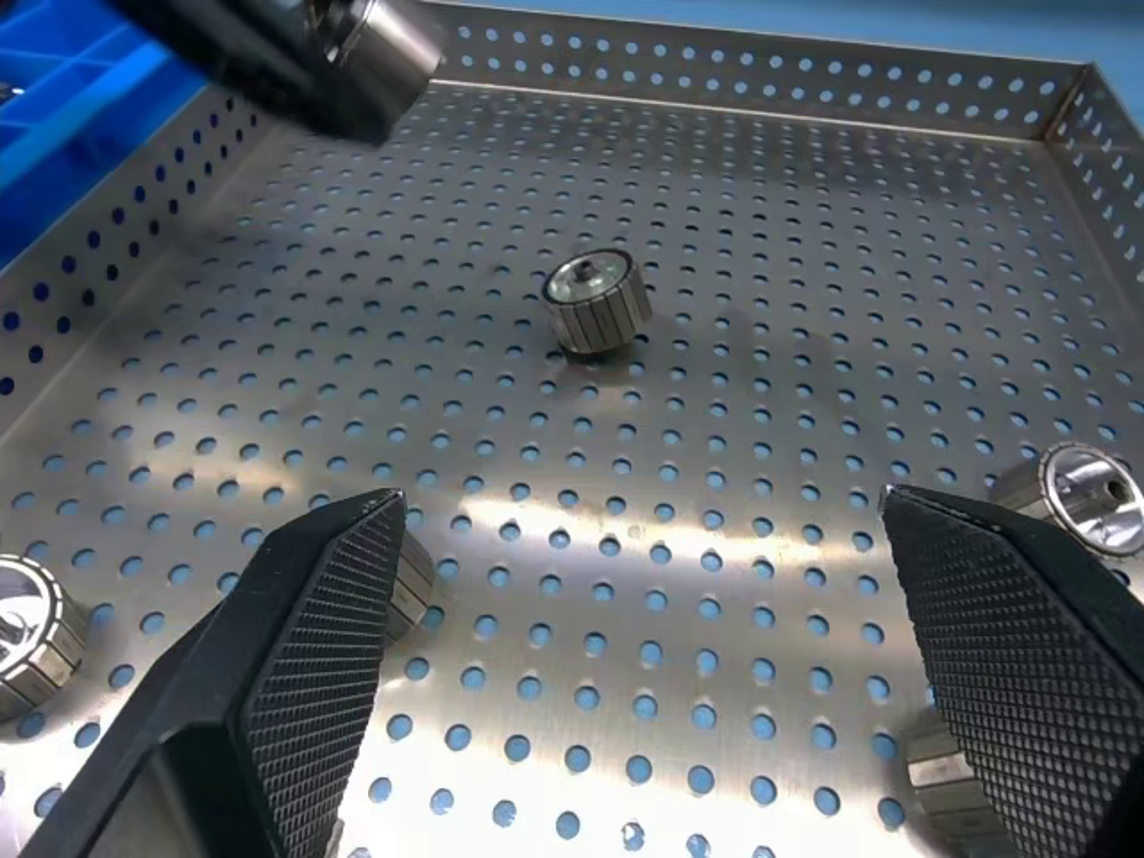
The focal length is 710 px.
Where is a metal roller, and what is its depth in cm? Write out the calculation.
Pixel: (597, 302)
Edge pixels: (551, 317), (644, 286)
Apparent size = √((644 − 551)² + (317 − 286)²) = 98 px
Physical size ≈ 3.6 cm
Depth = focal length × physical size / apparent size = 710 × 3.6 / 98 = 26.1 cm
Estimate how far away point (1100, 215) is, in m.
0.34
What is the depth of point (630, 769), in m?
0.18
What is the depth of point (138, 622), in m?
0.20
